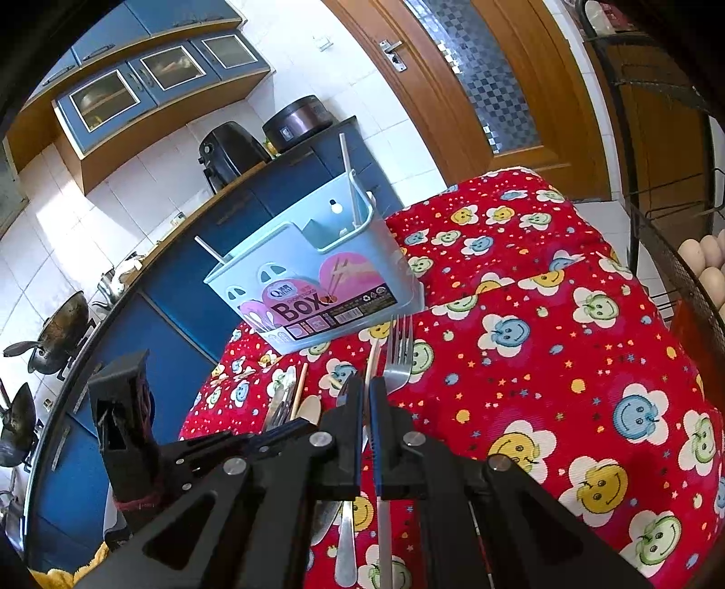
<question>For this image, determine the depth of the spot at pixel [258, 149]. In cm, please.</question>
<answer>95.7 cm</answer>
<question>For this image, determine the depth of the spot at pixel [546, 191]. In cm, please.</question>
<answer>26.3 cm</answer>
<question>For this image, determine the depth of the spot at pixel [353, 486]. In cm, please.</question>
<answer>6.4 cm</answer>
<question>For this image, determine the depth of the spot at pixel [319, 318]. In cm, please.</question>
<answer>26.8 cm</answer>
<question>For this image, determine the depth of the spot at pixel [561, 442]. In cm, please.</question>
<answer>10.7 cm</answer>
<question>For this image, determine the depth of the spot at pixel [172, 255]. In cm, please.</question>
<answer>58.8 cm</answer>
